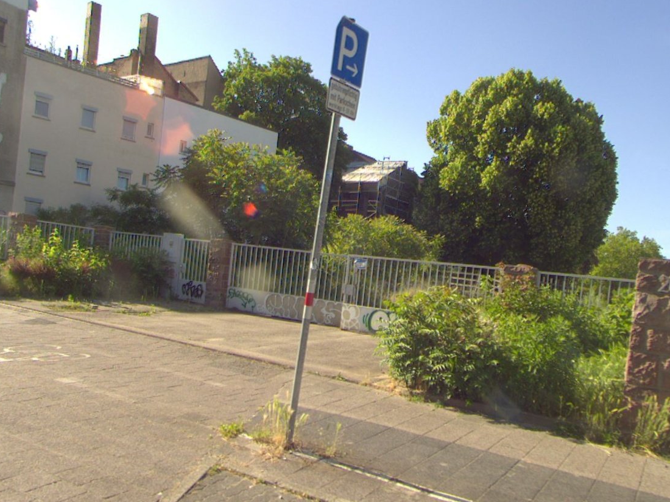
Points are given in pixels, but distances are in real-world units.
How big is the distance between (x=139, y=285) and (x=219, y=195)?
18.4 feet

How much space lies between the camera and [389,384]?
7.57 m

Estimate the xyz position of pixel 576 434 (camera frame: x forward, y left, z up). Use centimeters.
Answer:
(606, -246, -180)

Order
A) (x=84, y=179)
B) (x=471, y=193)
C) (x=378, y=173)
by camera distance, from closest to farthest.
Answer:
1. (x=84, y=179)
2. (x=471, y=193)
3. (x=378, y=173)

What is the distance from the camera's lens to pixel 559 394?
6288mm

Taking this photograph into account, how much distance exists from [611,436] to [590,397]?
800mm

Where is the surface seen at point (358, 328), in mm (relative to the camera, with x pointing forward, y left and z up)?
(12792, -494, -1608)

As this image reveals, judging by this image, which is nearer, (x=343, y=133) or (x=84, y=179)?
(x=343, y=133)

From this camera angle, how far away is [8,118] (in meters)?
38.6

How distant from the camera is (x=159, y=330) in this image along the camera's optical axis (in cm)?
1020

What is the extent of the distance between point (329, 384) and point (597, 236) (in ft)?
160

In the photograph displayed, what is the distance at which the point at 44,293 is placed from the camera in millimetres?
13293

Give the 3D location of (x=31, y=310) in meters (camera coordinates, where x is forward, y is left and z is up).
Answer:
(11.04, 5.64, -1.06)

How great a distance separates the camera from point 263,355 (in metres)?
8.73

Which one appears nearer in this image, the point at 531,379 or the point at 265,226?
the point at 531,379

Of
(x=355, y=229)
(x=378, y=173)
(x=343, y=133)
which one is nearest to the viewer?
(x=343, y=133)

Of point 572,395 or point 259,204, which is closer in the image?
point 572,395

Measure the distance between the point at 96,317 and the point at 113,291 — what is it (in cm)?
377

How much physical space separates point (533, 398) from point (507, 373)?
368 millimetres

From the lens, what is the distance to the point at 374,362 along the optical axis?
30.5 ft

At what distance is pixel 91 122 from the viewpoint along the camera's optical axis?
46.3 metres

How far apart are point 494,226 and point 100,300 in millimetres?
38486

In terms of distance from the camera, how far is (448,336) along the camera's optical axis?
6.88 meters
